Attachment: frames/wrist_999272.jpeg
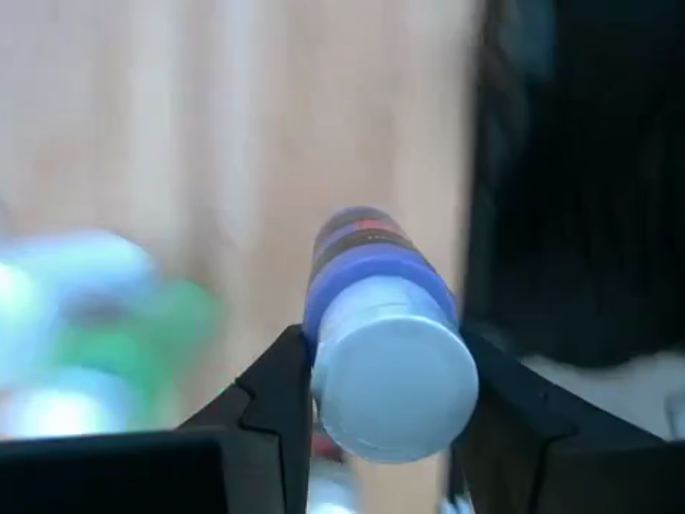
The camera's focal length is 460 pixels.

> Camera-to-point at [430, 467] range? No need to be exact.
33 centimetres
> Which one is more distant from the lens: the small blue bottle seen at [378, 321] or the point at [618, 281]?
The point at [618, 281]
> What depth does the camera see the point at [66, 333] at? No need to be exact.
29 centimetres
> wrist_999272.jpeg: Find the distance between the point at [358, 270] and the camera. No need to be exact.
9 centimetres
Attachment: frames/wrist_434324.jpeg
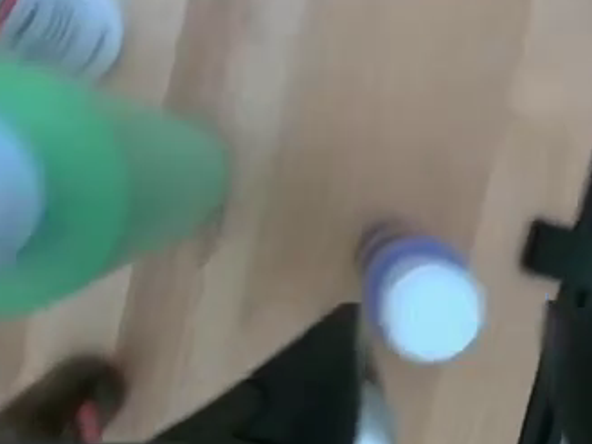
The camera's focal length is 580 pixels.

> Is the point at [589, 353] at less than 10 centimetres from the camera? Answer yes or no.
Yes
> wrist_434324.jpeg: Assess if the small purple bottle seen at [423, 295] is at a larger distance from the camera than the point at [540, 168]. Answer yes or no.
No
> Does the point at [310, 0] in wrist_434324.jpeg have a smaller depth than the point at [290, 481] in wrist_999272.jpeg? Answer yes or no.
No
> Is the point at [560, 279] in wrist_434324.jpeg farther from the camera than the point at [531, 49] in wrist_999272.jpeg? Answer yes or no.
No
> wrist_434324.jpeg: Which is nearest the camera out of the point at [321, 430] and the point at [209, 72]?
The point at [321, 430]
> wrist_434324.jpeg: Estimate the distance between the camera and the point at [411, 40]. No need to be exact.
24 centimetres
